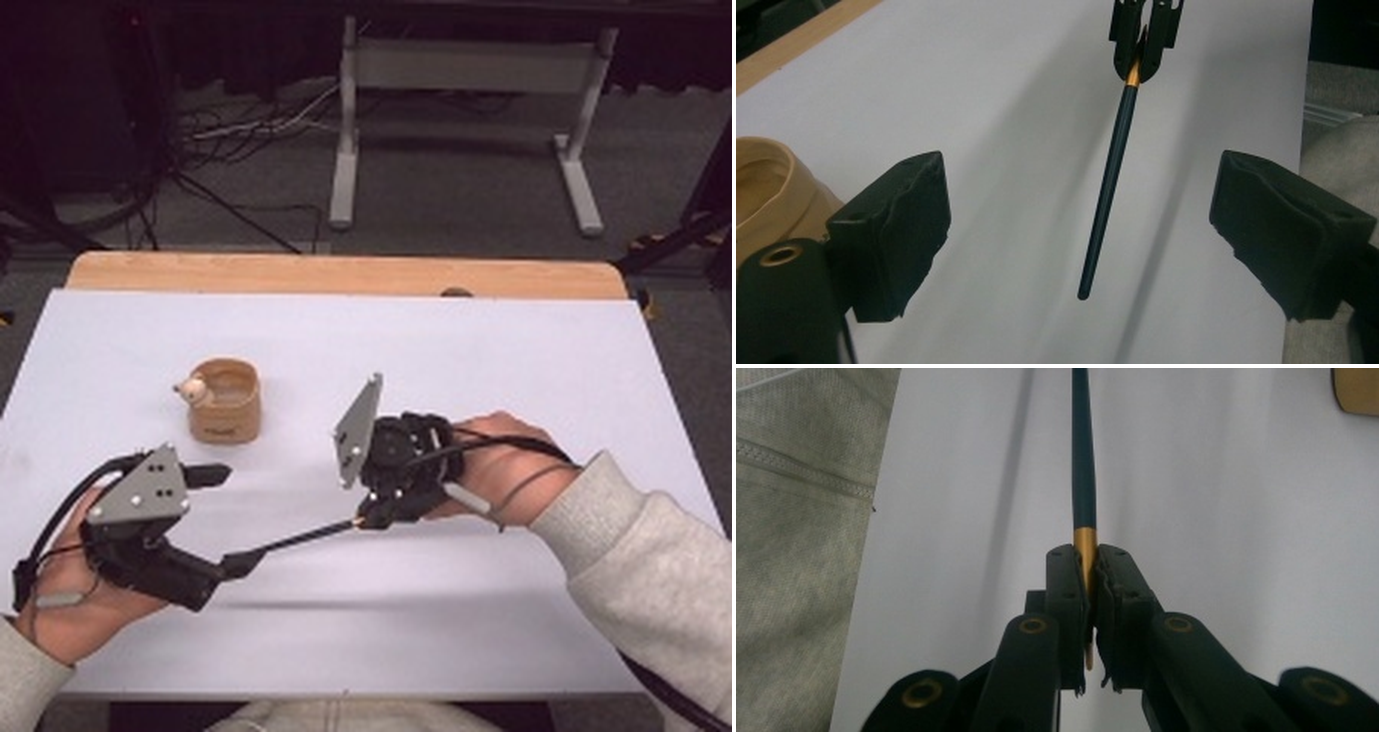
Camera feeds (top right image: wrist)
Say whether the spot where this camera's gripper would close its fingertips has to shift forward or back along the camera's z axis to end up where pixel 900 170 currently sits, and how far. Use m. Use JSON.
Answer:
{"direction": "back", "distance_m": 0.023}

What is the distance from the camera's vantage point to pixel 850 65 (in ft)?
1.162

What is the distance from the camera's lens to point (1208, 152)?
26.5 centimetres

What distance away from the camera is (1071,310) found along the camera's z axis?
197 millimetres

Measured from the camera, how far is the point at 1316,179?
0.934ft

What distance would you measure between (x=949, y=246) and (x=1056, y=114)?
0.147 metres

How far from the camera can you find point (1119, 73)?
176mm

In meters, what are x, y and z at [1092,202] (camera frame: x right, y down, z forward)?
(0.025, 0.015, 0.242)

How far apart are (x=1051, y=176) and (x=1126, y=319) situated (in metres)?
0.115

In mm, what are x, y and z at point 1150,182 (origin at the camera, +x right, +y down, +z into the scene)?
(71, 0, 250)

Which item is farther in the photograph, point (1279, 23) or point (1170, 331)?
point (1279, 23)

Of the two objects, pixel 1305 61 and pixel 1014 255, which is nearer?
pixel 1014 255

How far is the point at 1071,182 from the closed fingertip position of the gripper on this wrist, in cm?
14.5

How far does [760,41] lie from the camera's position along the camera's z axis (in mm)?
1636

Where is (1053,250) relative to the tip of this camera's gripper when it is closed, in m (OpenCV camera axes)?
(-0.007, 0.051, 0.112)

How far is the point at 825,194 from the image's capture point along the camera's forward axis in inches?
7.66

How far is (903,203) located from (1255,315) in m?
0.205

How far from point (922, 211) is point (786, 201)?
0.134 meters

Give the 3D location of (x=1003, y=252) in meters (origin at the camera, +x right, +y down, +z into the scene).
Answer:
(-0.036, 0.047, 0.221)

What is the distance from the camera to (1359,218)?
0.209ft

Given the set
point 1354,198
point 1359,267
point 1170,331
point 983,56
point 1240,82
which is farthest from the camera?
point 983,56

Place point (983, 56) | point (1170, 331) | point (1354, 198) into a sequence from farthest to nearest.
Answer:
1. point (983, 56)
2. point (1354, 198)
3. point (1170, 331)

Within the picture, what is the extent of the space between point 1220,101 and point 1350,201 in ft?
0.413

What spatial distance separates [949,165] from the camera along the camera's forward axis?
0.268 metres

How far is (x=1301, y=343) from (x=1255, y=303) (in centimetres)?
4.3

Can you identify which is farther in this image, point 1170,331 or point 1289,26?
point 1289,26

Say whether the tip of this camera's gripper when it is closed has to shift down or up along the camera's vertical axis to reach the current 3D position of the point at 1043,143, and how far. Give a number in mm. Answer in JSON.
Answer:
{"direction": "up", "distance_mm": 28}
